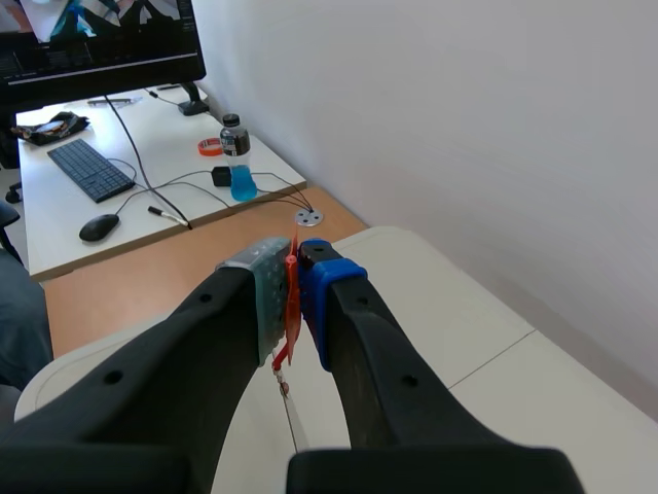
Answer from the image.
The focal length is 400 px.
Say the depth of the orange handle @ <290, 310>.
Around 0.125 meters.

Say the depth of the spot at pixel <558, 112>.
Around 0.505 meters.

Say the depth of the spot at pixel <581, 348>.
Around 0.603 meters.

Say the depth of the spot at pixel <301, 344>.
Around 0.477 meters.

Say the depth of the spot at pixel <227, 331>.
Around 0.090 meters.

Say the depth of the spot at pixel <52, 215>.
Around 1.024 meters.

